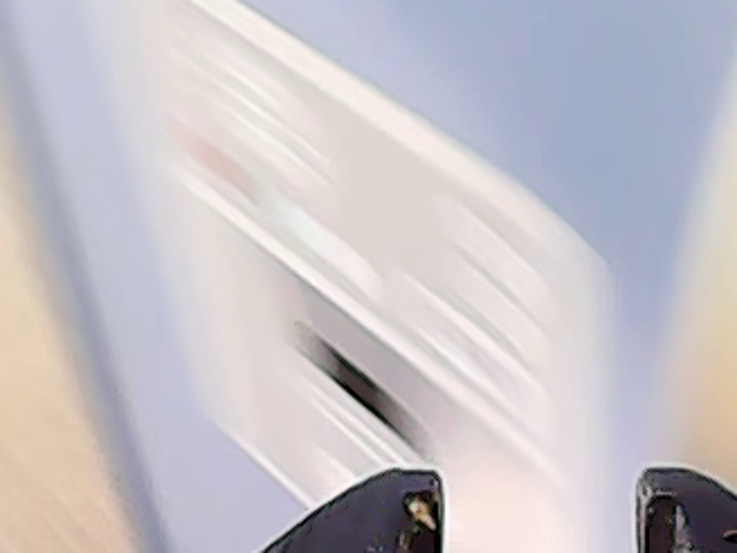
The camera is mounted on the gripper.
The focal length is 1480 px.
The distance from the camera to the spot at (540, 34) comes out to 17.9cm.
The photo places the spot at (517, 156) at a depth of 19.5cm.
Measured point to point, the spot at (578, 30) and the spot at (517, 156) are 2.6cm apart.
The camera sees the spot at (578, 30) at a depth of 17.3cm.
The depth at the spot at (499, 118) is 19.4cm.
Relative to the camera, the spot at (486, 102) sits at a depth of 19.5cm.
